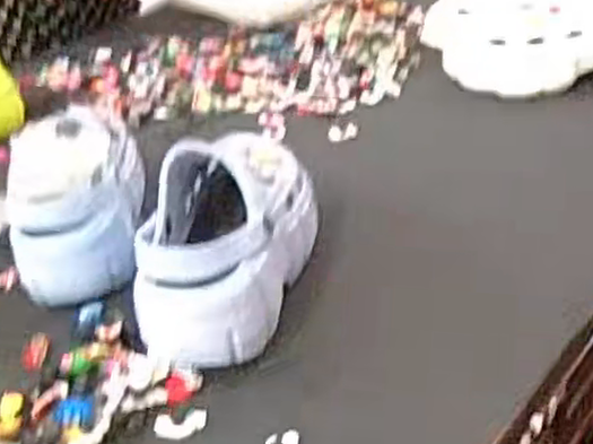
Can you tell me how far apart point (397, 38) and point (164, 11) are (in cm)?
53.1

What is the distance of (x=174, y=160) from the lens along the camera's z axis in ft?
1.967

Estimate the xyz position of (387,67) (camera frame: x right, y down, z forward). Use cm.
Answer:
(11.7, -19.7, 100.4)

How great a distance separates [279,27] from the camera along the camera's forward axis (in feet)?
3.991

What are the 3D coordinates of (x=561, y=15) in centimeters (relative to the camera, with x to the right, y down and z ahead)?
(29.7, -23.1, 88.0)

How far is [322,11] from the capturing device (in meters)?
1.233

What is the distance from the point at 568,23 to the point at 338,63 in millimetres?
294

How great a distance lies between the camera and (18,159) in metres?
0.662

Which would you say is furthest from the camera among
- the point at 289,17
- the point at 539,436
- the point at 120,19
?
the point at 120,19

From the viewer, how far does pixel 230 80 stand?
1.025 meters

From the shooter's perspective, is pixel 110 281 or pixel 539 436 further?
pixel 110 281

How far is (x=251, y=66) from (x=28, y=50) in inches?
18.09

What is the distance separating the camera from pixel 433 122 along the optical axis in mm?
934

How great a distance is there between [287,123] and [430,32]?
25.8 centimetres

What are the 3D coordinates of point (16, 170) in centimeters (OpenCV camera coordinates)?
(-23.2, -4.3, 66.0)

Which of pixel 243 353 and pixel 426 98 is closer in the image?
pixel 243 353

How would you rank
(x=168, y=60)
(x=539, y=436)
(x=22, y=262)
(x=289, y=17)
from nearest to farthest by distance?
(x=539, y=436) → (x=22, y=262) → (x=168, y=60) → (x=289, y=17)

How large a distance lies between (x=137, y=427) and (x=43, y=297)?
17.8cm

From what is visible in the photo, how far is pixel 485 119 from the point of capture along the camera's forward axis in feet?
3.027

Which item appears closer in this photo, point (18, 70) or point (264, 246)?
point (264, 246)

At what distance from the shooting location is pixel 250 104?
97.6cm

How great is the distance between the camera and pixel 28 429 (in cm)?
51.7

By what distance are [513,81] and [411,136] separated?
0.131 m
